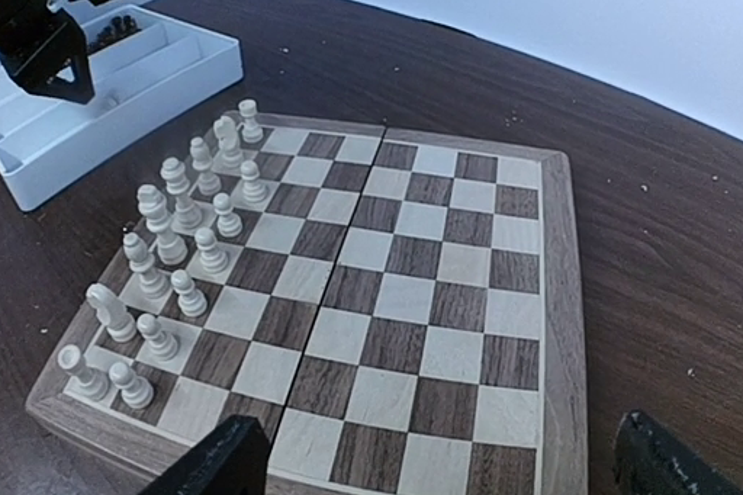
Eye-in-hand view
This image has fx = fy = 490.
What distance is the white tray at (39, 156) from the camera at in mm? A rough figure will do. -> 311
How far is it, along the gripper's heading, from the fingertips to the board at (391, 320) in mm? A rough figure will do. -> 139
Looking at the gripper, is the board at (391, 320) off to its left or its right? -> left
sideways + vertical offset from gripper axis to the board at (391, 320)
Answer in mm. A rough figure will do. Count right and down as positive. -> [-22, 80]
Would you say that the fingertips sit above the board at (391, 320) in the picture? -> no
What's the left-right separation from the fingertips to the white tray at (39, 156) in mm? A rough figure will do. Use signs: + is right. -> -316
